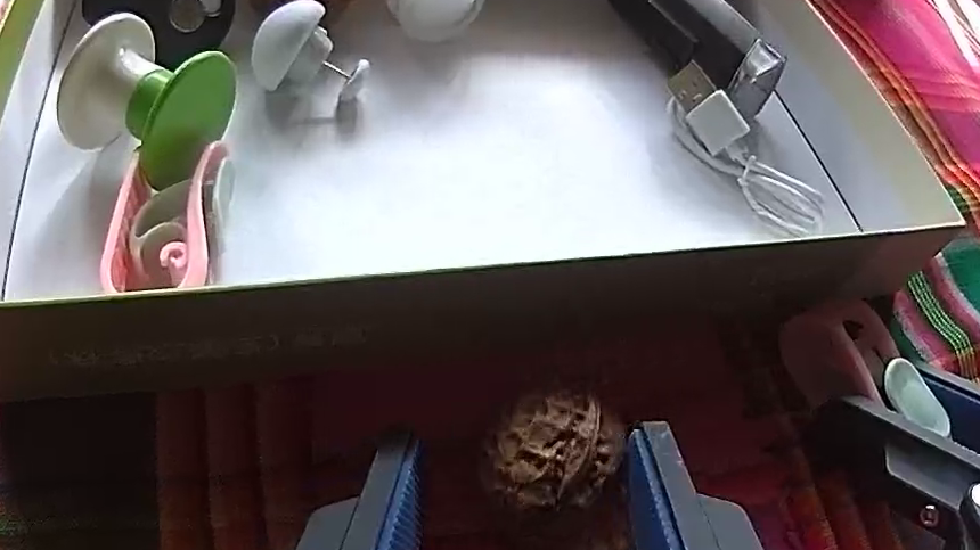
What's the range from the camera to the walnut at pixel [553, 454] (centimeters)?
11.5 cm
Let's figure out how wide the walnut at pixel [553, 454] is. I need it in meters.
0.022 m
